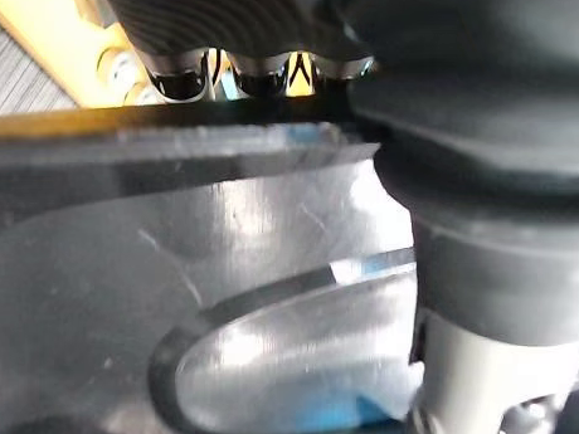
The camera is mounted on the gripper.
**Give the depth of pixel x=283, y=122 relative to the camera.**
84 millimeters.

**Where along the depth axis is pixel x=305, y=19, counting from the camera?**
73 millimeters.

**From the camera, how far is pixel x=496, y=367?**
72 millimeters.

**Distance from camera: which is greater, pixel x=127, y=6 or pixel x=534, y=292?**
Pixel x=127, y=6.

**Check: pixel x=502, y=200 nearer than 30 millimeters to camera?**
No.

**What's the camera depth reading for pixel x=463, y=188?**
58 millimeters.

